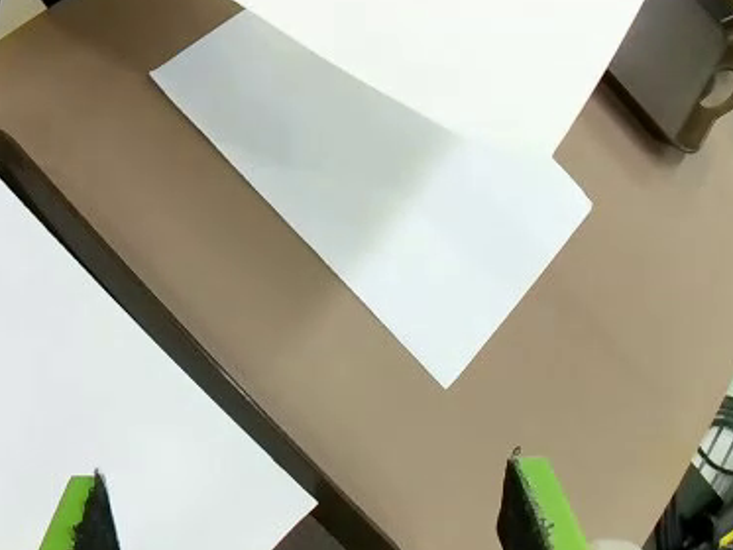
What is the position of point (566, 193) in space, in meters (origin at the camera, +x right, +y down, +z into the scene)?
(0.165, -0.066, 0.566)

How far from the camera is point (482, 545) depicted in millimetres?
457

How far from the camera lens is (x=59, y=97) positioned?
435 mm

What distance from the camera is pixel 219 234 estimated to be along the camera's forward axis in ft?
1.48

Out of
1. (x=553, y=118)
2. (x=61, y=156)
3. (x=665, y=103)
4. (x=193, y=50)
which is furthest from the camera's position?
(x=665, y=103)

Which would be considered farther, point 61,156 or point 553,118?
point 61,156

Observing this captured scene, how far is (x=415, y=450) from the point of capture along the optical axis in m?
0.46

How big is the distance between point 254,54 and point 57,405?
28.3 centimetres

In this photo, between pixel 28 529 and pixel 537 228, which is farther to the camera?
pixel 537 228

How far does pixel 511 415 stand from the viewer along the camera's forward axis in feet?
1.61

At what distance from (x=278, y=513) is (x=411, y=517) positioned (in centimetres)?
9.2

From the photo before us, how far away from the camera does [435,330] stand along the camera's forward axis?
0.49 m

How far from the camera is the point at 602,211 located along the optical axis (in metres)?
0.58

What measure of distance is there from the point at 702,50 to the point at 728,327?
1.005 ft

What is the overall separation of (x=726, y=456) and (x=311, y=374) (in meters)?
0.55

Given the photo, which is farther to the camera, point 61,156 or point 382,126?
point 382,126

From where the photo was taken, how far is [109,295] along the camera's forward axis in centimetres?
40.5

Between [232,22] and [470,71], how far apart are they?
0.925 ft

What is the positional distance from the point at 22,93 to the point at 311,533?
13.57 inches

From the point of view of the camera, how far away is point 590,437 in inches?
20.18

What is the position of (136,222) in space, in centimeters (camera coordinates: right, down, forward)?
(-14.5, -3.4, 43.1)

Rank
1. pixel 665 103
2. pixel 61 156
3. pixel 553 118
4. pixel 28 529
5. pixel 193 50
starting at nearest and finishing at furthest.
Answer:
pixel 553 118 → pixel 28 529 → pixel 61 156 → pixel 193 50 → pixel 665 103

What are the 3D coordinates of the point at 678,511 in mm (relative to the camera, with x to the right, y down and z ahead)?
(335, 244, 672)
